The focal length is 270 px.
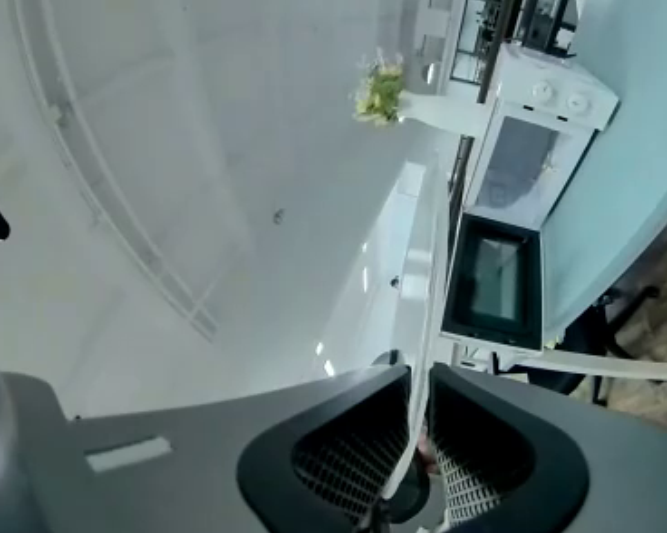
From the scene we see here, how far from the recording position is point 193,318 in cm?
337.7

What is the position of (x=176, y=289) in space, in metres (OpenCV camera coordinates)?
(-1.713, 0.257, 3.024)

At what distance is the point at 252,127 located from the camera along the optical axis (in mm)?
3230

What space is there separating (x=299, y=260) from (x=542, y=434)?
4119mm

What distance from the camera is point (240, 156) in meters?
3.286

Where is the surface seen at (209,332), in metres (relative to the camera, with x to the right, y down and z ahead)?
(-1.644, 0.858, 3.685)

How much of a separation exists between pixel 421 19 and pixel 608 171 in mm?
6292

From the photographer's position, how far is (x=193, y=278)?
330.4 cm

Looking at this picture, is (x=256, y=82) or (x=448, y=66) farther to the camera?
(x=448, y=66)

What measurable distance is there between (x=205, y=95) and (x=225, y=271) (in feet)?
6.862

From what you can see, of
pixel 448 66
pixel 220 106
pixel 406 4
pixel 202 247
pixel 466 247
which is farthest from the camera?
pixel 448 66

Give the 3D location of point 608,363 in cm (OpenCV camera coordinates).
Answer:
(88.0, 36.6, 60.0)

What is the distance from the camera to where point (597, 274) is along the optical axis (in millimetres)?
336

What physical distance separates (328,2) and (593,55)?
4.181 meters

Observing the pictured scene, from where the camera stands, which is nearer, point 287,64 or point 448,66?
point 287,64

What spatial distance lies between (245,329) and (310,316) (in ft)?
2.907

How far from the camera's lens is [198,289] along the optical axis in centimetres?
342.0

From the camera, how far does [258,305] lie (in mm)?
3902

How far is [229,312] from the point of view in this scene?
382.6cm

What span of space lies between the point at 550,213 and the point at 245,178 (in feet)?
11.560

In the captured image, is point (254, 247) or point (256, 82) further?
point (254, 247)

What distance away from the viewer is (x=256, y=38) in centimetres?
261.5

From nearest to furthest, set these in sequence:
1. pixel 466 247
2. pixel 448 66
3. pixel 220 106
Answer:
pixel 466 247, pixel 220 106, pixel 448 66
